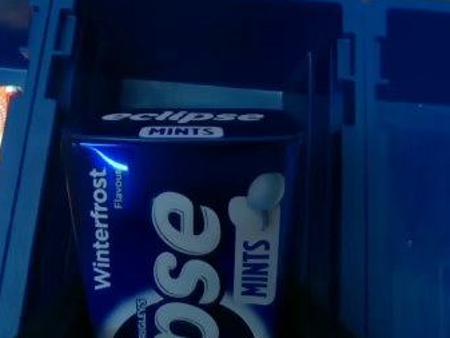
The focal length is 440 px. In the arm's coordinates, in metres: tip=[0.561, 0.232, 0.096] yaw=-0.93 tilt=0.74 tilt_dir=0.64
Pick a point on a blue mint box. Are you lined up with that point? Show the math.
Blue mint box: pixel (187, 250)
Going straight down, the gripper lands at: (198, 268)
Offset right in the image ≈ -0.001 m
Offset up in the image ≈ 0.005 m
Image right, in the arm's axes = (cos(yaw), sin(yaw)) = (cos(-0.93), sin(-0.93)) = (0.598, -0.802)
Image up, in the arm's axes = (-sin(yaw), cos(yaw)) = (0.802, 0.598)
Move = offset right × image right + offset up × image up = -0.001 × (0.598, -0.802) + 0.005 × (0.802, 0.598) = (0.003, 0.004) m
Target = tip + move = (0.561, 0.232) + (0.003, 0.004) = (0.564, 0.236) m
Distance to move = √(0.003² + 0.004²) = 0.005 m
Lined up (within 0.02 m)? 0.005 < 0.02, so yes
